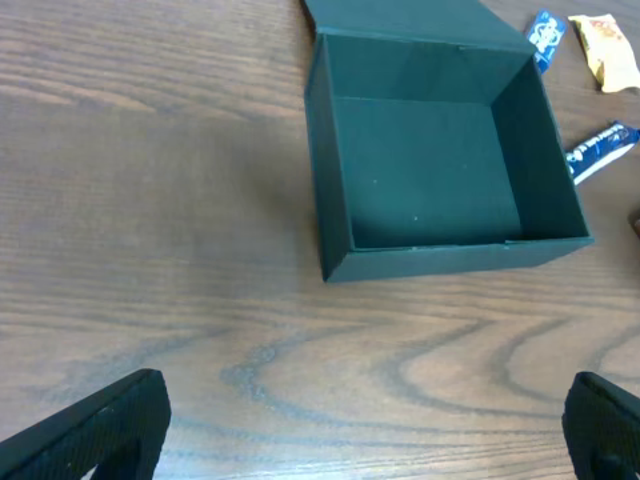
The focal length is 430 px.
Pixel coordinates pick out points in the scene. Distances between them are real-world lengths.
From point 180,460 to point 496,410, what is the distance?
24.1cm

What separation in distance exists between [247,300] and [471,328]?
0.188 m

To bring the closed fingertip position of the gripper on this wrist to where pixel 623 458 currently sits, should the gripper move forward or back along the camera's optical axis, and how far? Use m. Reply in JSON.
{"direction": "back", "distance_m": 0.025}

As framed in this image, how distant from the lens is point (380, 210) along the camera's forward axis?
1.248ft

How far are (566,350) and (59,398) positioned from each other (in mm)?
397

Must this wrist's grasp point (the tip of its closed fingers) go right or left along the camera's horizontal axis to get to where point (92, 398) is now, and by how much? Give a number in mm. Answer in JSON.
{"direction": "left", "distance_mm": 49}

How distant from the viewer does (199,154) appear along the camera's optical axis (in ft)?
1.218

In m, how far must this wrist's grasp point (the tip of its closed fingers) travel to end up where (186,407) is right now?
0.249

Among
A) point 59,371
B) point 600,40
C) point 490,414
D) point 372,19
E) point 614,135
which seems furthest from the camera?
point 600,40

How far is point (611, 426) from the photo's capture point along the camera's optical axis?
2.86 inches

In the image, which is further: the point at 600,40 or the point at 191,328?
the point at 600,40

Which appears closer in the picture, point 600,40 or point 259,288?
point 259,288

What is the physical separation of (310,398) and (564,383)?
224 millimetres

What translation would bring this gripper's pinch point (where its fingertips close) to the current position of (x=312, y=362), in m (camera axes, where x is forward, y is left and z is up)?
(0.236, 0.014, -0.059)

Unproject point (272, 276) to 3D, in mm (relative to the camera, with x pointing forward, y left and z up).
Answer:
(347, 36, -29)

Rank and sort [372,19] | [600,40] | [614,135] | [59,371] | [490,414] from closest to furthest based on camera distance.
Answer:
1. [59,371]
2. [490,414]
3. [372,19]
4. [614,135]
5. [600,40]

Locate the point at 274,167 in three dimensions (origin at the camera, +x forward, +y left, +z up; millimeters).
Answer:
(378, 38, 62)

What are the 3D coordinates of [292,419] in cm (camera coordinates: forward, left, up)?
(31.5, 1.9, -13.0)

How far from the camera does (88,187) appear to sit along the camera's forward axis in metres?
0.347

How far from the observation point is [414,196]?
391 millimetres

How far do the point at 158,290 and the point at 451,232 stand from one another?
248 mm

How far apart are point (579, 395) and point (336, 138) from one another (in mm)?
251

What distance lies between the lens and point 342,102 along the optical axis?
0.411 m

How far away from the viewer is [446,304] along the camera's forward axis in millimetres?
363

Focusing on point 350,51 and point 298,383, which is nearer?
point 298,383

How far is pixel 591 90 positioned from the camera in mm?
481

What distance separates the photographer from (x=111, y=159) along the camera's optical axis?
1.173ft
